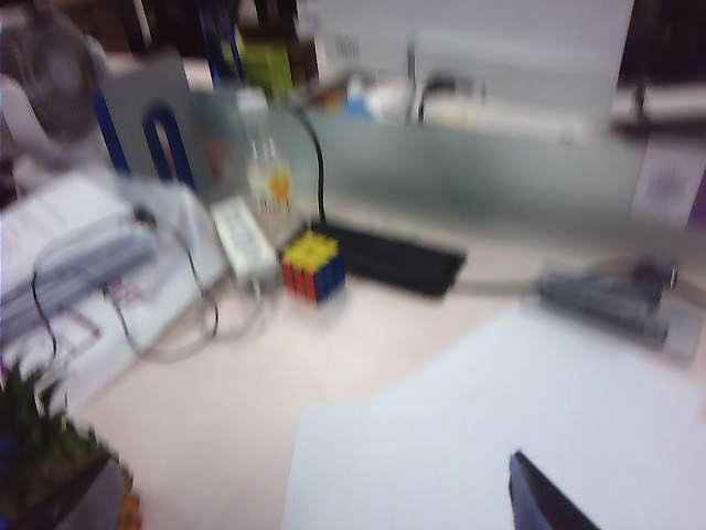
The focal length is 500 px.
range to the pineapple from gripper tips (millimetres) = 335
